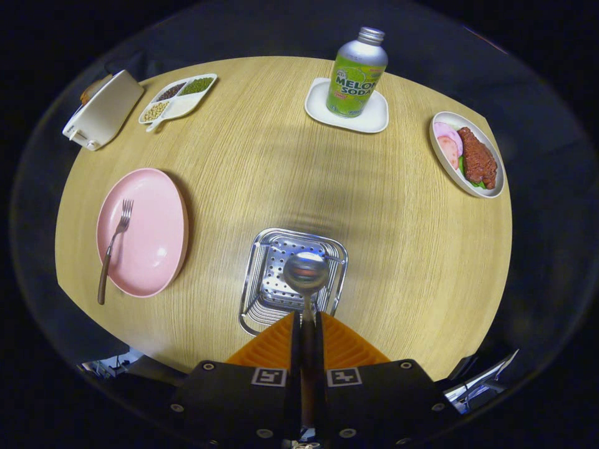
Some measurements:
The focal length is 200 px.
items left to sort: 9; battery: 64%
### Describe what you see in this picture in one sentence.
A gripper holds a shiny metal utensil above a perforated metal tray on a wooden table, with a pink plate, a toaster, a green bottle and dishes of food around it.

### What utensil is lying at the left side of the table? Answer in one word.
Fork

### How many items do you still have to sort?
9 items

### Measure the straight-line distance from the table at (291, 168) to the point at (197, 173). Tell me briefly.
About 141 millimeters, straight-line.

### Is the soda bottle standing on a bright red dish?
No, the dish under the bottle is white.

